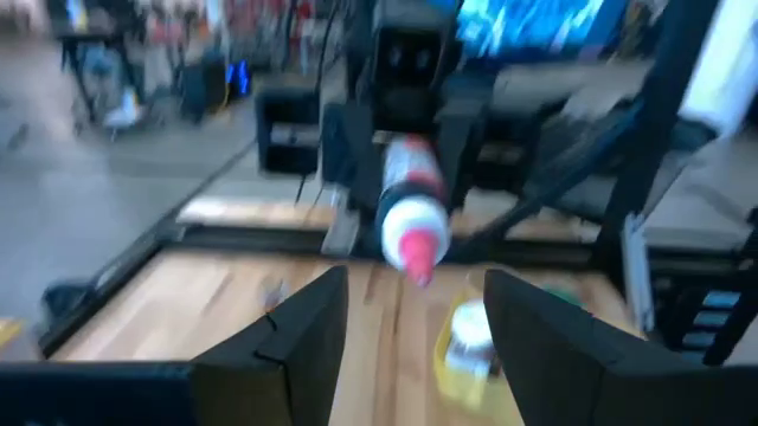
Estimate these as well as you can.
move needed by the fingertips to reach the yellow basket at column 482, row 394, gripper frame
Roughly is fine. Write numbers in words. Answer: Right eighty-seven millimetres, then down two hundred thirty-four millimetres, then forward one hundred ninety-four millimetres.
